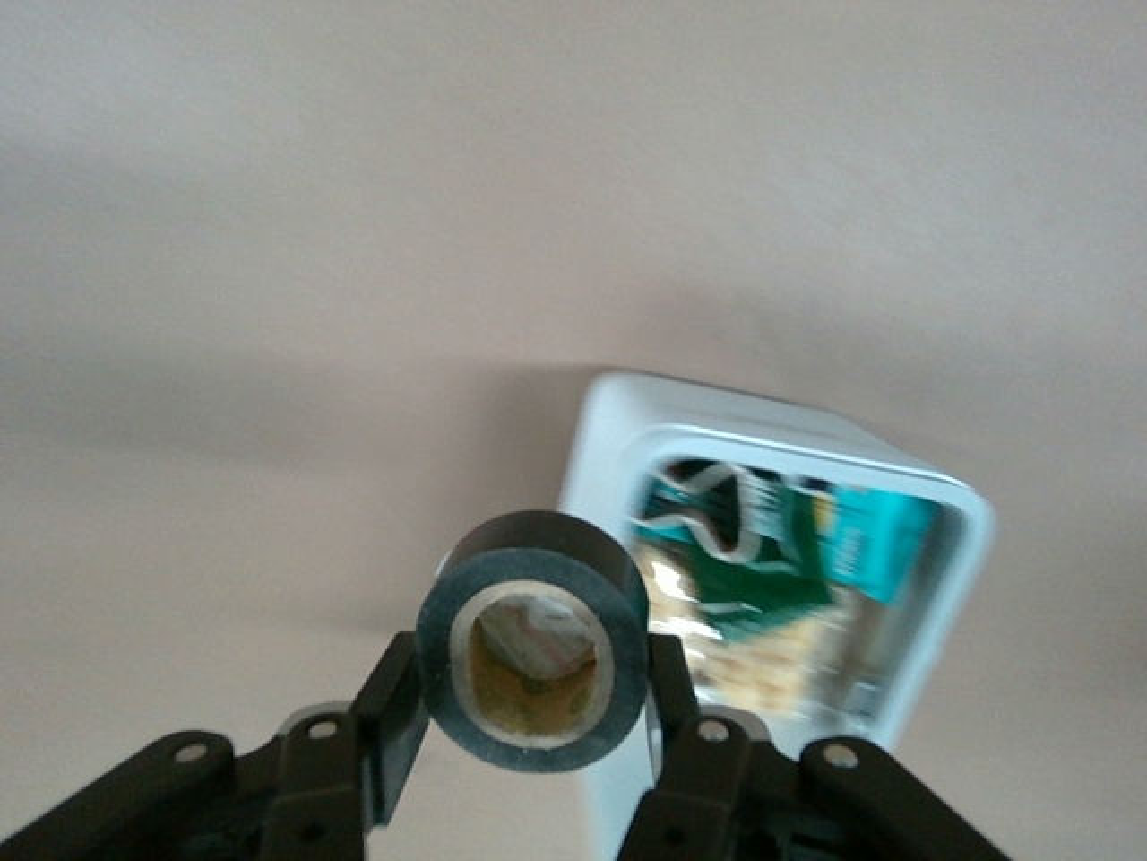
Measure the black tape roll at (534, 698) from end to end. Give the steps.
True size ≈ 5.3 cm
Edges: (532, 512), (532, 770)
Size in pixels = 770 - 512 = 258 px
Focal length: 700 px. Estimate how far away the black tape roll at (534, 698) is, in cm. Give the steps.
Distance = focal length · true size / size in pixels = 700 · 5.3 / 258 = 14.4 cm
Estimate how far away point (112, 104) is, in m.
0.29
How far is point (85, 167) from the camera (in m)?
0.30
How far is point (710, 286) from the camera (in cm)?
34.3
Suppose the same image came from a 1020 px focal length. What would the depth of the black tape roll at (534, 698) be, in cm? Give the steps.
Distance = focal length · true size / size in pixels = 1020 · 5.3 / 258 = 21.0 cm
